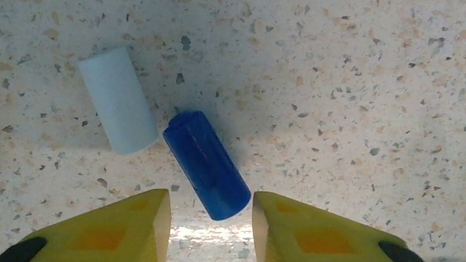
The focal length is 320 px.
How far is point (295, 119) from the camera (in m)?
0.111
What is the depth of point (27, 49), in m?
0.099
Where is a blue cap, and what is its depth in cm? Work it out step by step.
Location: (207, 164)
Opposite edges: (177, 115), (236, 214)
Apparent size = sqrt((236 - 177)^2 + (214 - 115)^2) = 115 px
Real size ≈ 3.8 cm
Distance from the camera = focal length * real size / apparent size = 320 * 3.8 / 115 = 10.6 cm
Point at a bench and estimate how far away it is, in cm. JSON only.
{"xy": [336, 19], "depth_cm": 10.4}
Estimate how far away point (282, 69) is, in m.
0.106
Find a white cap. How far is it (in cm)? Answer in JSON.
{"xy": [117, 99], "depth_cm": 9.4}
